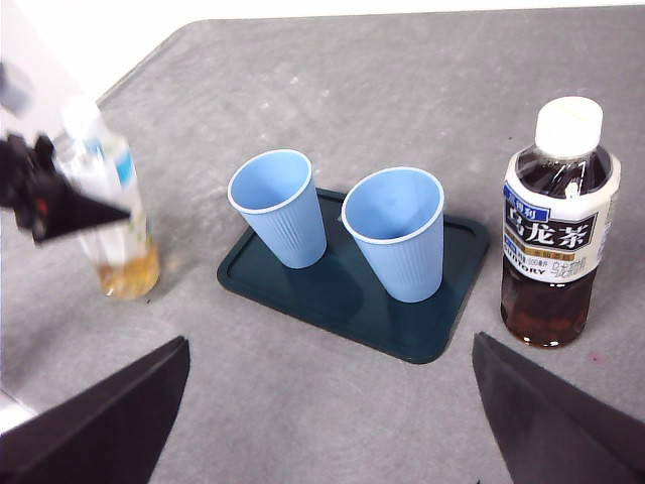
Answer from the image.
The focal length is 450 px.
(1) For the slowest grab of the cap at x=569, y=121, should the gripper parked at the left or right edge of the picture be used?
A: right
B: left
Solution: B
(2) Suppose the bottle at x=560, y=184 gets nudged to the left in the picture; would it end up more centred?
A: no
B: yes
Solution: B
